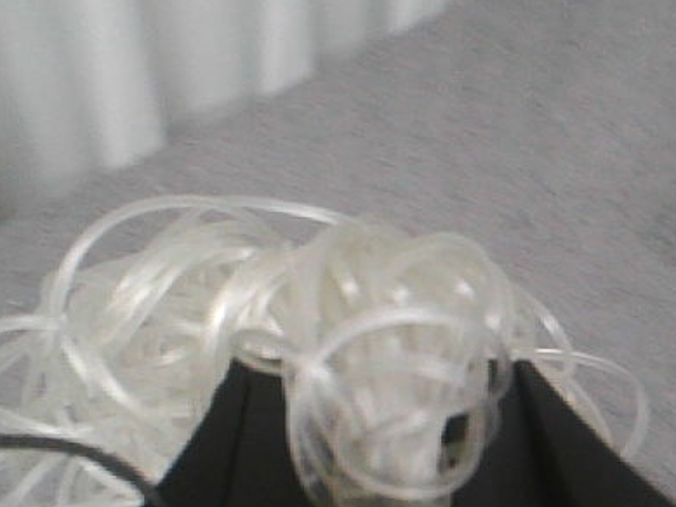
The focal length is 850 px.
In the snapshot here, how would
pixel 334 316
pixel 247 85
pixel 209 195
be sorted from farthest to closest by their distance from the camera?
pixel 247 85
pixel 209 195
pixel 334 316

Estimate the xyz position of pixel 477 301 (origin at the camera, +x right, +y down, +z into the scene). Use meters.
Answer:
(0.019, 0.007, 0.117)

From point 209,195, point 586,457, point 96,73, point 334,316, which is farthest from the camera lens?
point 209,195

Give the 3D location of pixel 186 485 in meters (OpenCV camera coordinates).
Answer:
(-0.015, 0.023, 0.086)

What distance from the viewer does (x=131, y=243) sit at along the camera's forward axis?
56.7 centimetres

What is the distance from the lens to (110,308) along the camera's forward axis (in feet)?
0.50

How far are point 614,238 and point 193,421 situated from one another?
476 mm

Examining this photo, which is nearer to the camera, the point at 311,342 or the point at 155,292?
the point at 311,342

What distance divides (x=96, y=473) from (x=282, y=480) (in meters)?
0.39

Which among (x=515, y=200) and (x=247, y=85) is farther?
(x=247, y=85)

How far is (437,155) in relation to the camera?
0.63 meters

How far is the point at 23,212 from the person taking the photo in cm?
58.1

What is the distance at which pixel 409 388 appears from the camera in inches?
3.90

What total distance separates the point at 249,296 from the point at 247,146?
51.9cm

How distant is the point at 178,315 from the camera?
0.14 metres

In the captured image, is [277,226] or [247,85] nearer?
[277,226]

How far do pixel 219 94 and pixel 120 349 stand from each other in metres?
0.52

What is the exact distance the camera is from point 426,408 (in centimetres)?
9.7

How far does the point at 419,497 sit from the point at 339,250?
4.1cm

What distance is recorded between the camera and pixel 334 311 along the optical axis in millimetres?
112

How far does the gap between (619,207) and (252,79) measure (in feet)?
0.95

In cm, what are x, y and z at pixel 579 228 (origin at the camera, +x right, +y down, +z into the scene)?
(16.4, -1.7, 57.1)

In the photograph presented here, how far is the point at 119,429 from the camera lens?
0.529 ft
